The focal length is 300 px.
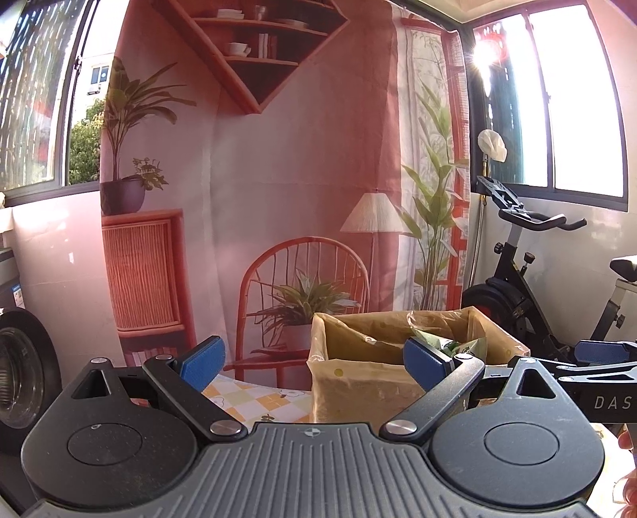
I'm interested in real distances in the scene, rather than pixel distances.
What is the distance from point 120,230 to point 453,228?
1093 millimetres

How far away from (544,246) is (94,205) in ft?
6.524

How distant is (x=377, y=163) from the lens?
84.3 cm

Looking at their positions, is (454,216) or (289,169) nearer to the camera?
(289,169)

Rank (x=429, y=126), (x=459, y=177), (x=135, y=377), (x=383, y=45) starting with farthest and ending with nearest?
(x=459, y=177), (x=429, y=126), (x=383, y=45), (x=135, y=377)

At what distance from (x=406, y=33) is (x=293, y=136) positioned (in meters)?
0.633

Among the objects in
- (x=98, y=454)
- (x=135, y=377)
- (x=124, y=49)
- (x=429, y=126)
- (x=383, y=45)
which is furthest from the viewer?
(x=429, y=126)

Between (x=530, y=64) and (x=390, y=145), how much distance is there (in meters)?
1.359

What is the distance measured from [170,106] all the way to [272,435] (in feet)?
2.444

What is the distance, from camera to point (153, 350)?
674 mm

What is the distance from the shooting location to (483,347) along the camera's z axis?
0.359 metres

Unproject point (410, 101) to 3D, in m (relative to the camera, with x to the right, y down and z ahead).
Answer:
(0.328, -0.564, 0.853)

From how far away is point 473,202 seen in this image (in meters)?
1.507

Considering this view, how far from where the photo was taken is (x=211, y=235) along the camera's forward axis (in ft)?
2.269

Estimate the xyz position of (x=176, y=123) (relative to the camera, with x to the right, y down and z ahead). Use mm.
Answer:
(-323, -345, 593)

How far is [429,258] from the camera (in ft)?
3.360

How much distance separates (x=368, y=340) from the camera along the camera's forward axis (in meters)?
0.508

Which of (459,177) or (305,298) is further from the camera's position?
(459,177)

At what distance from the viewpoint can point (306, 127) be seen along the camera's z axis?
72.9 cm

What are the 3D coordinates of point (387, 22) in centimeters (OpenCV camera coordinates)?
(25.8, -84.5, 73.8)

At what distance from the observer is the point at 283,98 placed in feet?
2.248

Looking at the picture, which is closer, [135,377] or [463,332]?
[135,377]

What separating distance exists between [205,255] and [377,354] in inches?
18.02
